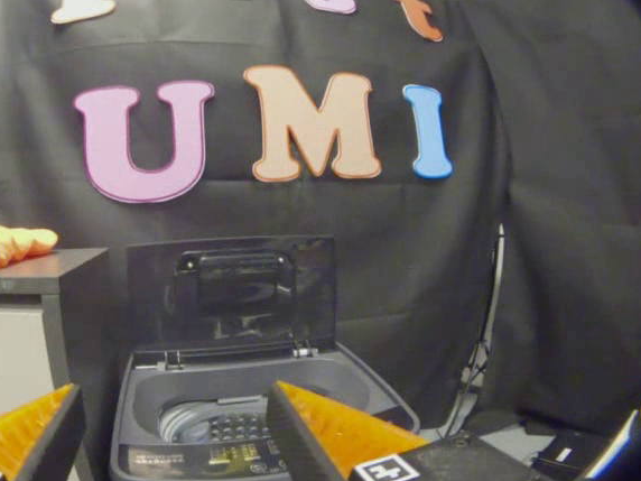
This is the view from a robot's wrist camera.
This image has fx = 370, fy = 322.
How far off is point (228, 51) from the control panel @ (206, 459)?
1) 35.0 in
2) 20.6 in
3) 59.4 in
1
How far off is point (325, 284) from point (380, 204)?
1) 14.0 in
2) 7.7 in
1
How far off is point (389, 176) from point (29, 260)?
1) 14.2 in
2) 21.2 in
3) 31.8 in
3
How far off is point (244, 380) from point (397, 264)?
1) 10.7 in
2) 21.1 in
2
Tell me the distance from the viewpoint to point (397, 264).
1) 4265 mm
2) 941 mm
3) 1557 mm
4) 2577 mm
2
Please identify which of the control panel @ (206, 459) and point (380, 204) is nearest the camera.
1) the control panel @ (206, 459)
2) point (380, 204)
1
